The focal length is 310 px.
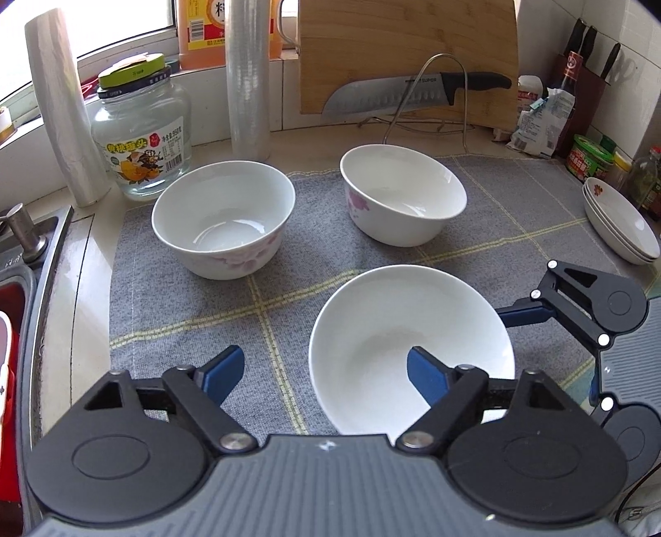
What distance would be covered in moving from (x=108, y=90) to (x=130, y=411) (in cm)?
29.3

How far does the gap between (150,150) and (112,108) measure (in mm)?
64

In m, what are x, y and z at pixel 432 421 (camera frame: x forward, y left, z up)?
(0.066, -0.025, -0.035)

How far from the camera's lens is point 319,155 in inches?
14.26

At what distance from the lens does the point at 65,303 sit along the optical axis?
20.1cm

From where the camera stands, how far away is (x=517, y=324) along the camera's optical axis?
0.592 ft

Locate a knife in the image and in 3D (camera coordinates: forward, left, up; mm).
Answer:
(383, 96), at (323, -67, 219)

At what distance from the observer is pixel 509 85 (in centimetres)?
33.3

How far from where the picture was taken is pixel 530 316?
17.2 cm

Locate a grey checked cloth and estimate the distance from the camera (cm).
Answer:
(186, 314), 20.7 cm

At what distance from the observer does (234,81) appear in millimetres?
265

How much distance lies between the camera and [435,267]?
257 mm

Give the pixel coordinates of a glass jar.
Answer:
[141, 128]

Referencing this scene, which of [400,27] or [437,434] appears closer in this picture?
[437,434]

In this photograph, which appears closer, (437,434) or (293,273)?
(437,434)

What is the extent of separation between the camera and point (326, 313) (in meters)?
0.158

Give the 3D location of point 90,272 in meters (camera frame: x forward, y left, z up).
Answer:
(0.225, 0.222, 0.005)

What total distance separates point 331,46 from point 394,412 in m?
0.366

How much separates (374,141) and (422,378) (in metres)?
0.360

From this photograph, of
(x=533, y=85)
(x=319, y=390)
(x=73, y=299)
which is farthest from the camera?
(x=533, y=85)
